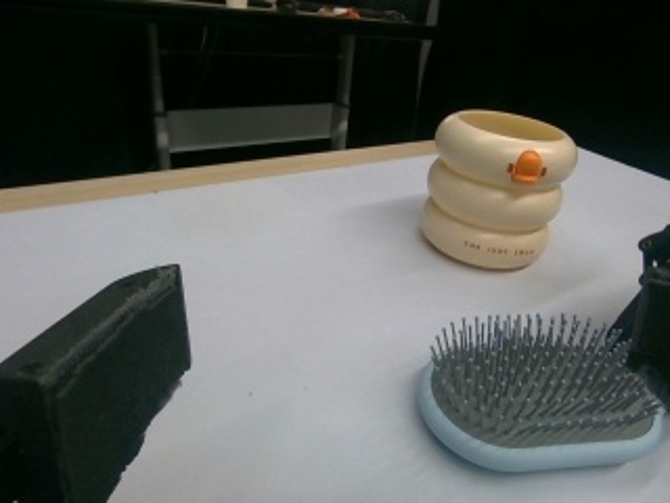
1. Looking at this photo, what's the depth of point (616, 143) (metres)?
~1.270 meters
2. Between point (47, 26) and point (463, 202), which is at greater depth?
point (47, 26)
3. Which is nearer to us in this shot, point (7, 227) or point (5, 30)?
point (7, 227)
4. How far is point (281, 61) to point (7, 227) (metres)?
~1.594 meters
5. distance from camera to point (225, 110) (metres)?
~1.675 meters
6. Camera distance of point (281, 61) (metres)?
~1.758 meters
